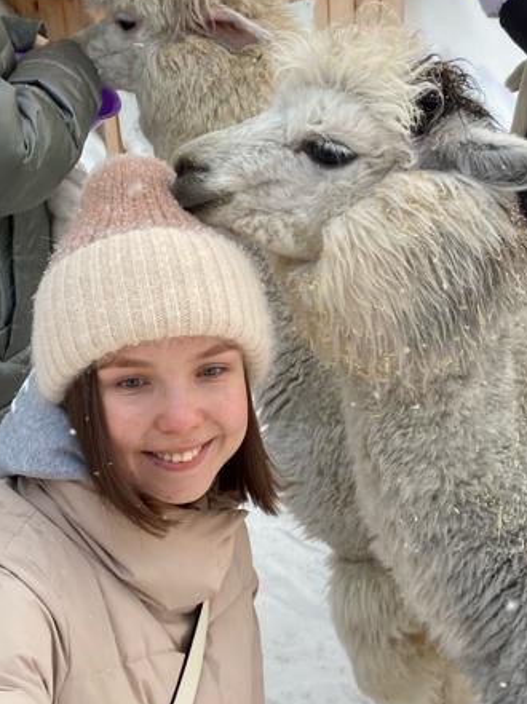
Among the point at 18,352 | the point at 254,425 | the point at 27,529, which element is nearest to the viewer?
the point at 27,529

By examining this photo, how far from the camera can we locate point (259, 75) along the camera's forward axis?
7.28 feet

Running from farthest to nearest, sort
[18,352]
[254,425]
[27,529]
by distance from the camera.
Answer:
[18,352] > [254,425] > [27,529]

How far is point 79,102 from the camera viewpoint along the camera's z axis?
1999 millimetres

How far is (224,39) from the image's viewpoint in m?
2.23

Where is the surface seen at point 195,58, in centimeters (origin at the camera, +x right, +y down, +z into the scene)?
(-14, -61, 221)

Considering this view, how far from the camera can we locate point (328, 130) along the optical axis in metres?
1.58

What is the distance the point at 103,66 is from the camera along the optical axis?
7.41ft

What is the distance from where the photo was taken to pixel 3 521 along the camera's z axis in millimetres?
1254

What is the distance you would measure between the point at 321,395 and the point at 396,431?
1.35ft

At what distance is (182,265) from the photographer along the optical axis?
130cm

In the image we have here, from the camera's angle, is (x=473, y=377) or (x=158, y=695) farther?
(x=473, y=377)

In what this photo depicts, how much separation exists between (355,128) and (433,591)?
0.72 meters

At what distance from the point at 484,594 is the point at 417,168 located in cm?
65

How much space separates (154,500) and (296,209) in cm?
49

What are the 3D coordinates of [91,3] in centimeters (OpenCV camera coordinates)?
(-38, -77, 234)

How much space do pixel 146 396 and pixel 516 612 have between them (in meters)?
0.69

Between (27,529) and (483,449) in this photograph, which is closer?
(27,529)

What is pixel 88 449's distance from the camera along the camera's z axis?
4.24ft

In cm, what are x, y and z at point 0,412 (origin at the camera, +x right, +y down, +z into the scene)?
(-50, 11, 207)

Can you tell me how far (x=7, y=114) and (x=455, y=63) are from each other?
74cm

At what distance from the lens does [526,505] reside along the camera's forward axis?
5.35ft

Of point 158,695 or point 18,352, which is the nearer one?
point 158,695
